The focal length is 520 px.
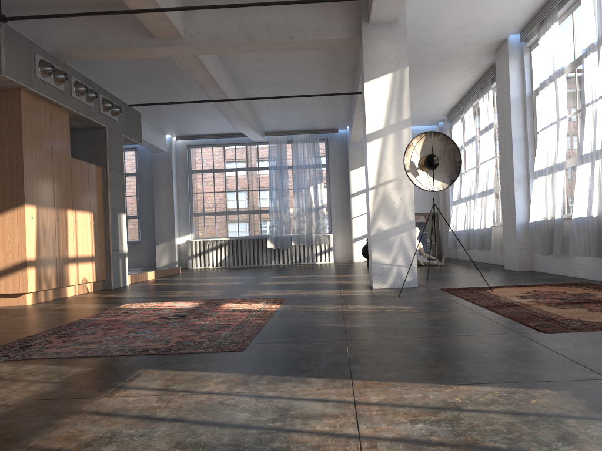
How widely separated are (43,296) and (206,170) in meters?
9.30

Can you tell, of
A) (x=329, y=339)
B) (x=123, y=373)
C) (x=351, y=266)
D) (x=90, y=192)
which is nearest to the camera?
(x=123, y=373)

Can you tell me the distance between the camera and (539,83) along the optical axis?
8.12 meters

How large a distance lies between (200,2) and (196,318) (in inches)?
182

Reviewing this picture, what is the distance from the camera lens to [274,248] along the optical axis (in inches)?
586

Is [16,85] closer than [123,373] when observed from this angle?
No

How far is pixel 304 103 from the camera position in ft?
40.7

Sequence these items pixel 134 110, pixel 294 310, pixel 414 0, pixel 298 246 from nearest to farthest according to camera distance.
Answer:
pixel 294 310 → pixel 414 0 → pixel 134 110 → pixel 298 246

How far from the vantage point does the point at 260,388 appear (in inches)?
91.2

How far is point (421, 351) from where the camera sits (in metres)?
2.93

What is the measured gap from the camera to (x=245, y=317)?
4.56 metres

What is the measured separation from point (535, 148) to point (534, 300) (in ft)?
15.3

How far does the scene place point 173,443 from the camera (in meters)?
1.71

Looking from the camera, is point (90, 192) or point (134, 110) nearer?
point (90, 192)

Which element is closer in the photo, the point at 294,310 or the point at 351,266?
the point at 294,310

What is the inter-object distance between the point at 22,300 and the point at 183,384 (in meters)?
5.14

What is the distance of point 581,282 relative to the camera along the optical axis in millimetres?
6361

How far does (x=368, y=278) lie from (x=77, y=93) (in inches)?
209

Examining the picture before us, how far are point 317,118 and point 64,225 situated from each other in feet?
26.5

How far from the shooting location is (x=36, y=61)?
6.65 m

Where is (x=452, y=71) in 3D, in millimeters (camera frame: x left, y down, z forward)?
(-2612, -3342, 10537)

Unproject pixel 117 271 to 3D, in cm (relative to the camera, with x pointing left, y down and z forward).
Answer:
(352, 59, 893)

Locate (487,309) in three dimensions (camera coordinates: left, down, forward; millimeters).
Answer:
(-1406, 624, 4449)
